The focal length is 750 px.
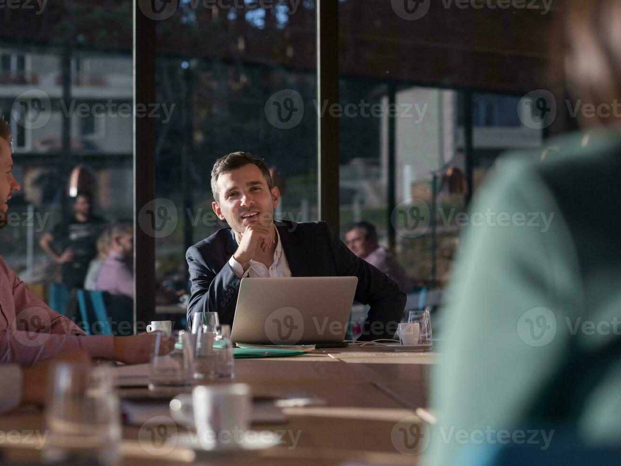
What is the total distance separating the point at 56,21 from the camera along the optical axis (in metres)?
7.22

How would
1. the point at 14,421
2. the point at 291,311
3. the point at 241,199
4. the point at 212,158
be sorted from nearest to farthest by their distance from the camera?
1. the point at 14,421
2. the point at 291,311
3. the point at 241,199
4. the point at 212,158

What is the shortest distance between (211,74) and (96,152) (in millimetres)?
1341

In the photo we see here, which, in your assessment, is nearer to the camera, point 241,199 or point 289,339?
point 289,339

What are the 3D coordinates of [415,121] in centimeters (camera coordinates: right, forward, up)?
(105, 751, 111)

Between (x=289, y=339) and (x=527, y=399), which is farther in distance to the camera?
(x=289, y=339)

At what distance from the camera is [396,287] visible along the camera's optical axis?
3.47m

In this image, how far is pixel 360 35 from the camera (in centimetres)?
731

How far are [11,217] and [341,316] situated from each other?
512cm

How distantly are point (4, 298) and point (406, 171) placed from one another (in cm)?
550

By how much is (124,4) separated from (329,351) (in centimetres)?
570

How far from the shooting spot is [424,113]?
7.53 m

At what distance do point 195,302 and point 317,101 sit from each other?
1858 mm

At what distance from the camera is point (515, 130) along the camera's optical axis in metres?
7.85

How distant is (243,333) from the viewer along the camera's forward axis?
2711 mm

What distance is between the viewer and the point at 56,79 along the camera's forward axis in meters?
7.21

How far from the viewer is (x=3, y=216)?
95.1 inches

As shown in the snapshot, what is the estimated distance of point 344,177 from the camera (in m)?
7.22

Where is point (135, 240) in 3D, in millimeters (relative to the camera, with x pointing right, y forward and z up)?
(-1010, 4348, -45)

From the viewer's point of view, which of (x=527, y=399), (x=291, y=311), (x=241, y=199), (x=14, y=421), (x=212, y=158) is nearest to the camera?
(x=527, y=399)

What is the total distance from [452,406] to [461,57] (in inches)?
286

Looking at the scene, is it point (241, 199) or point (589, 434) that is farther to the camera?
point (241, 199)

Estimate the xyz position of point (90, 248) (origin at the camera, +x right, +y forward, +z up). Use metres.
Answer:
(-1.99, 6.82, -0.14)
